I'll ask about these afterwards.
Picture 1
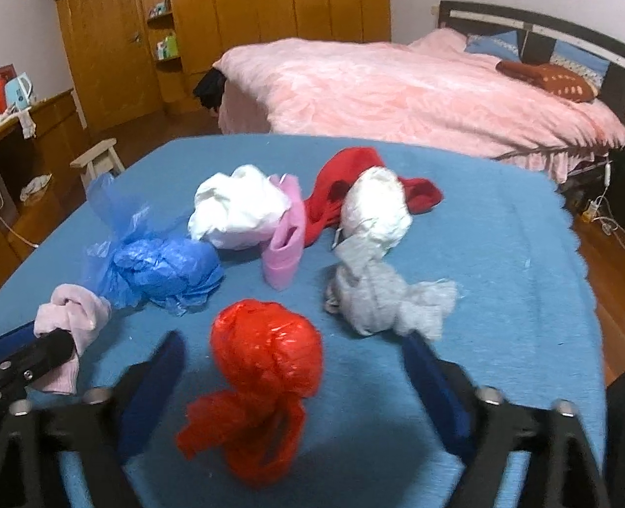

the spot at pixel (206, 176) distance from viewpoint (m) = 0.33
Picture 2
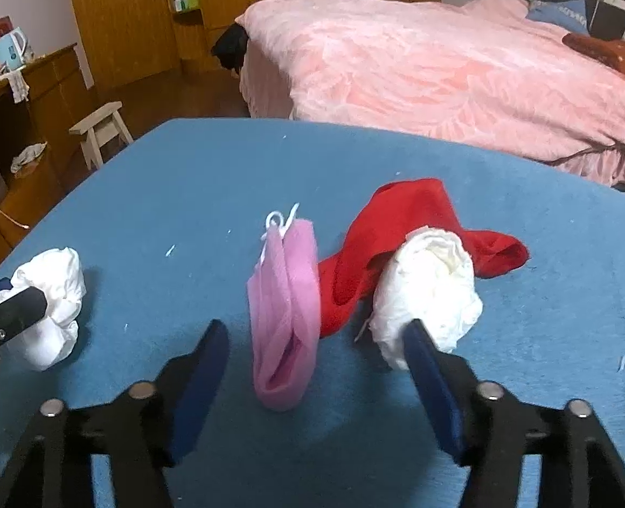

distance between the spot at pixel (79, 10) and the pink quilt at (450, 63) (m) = 3.61
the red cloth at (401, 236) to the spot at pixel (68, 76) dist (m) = 2.16
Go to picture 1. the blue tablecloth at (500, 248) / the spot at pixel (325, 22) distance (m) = 3.25
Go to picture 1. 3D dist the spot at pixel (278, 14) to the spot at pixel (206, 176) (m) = 2.93
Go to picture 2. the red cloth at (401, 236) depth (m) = 0.14
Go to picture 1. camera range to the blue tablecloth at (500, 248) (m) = 0.22
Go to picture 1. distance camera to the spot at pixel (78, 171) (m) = 1.29
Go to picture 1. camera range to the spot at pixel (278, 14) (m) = 2.22
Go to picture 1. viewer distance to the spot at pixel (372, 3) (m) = 2.40
